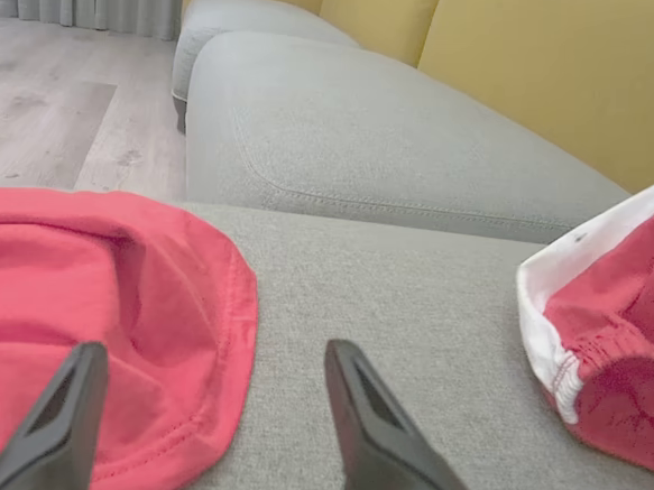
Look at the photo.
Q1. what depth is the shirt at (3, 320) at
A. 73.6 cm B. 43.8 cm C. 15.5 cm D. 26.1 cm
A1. C

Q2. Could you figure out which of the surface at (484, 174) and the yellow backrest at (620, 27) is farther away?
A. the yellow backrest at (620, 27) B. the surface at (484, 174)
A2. A

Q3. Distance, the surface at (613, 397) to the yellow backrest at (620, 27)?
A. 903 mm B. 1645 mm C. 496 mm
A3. A

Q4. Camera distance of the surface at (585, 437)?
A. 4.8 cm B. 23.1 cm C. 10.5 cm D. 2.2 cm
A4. B

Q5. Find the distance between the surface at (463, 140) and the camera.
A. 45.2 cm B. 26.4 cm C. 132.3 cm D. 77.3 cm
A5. D

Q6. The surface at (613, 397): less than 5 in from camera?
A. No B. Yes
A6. A

